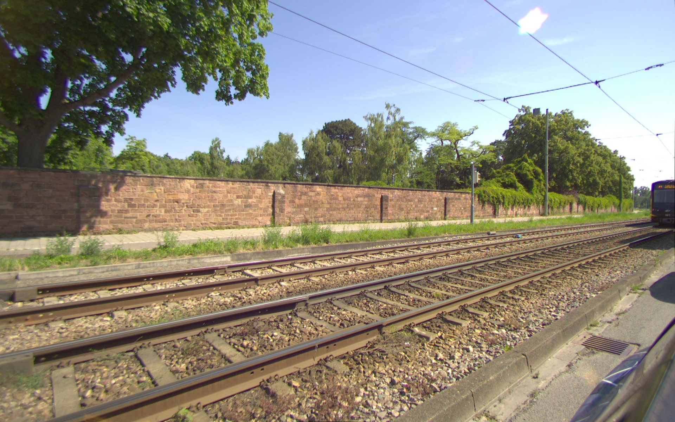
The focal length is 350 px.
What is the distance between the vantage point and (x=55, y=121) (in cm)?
1248

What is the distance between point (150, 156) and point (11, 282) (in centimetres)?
7328

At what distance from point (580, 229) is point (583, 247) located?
11221mm

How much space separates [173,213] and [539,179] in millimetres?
37548

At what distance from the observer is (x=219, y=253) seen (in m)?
8.50

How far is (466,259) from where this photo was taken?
917cm

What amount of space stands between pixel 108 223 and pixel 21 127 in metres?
3.69

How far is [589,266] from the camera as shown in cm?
859

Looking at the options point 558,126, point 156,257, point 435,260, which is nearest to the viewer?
point 156,257

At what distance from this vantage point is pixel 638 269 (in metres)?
7.96

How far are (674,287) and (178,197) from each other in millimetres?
14191

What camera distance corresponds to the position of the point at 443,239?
12.9 m

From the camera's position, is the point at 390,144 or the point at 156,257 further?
the point at 390,144

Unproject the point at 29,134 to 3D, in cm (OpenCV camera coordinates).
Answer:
(-961, -220, 1103)

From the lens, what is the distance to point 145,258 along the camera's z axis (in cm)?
757

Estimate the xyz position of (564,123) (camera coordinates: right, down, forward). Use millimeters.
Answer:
(34428, -11879, 51962)

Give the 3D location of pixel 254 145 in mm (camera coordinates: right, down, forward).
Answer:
(-15594, -11665, 68912)

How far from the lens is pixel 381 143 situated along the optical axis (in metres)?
44.0

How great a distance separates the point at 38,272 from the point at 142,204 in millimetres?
6705

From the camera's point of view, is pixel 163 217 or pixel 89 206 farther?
pixel 163 217

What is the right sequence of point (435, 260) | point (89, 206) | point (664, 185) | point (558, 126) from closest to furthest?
point (435, 260), point (89, 206), point (664, 185), point (558, 126)

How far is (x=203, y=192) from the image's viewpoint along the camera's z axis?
13.9 m
